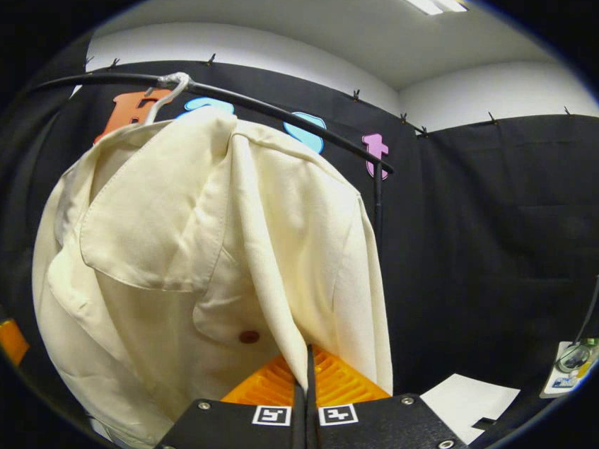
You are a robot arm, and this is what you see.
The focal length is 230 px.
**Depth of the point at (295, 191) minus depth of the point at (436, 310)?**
-36.0 in.

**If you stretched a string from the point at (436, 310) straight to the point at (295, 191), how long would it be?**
53.2 in.

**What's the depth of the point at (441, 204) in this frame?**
46.5 in.

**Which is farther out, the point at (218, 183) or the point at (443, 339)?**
The point at (443, 339).

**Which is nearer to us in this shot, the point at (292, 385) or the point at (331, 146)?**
The point at (292, 385).

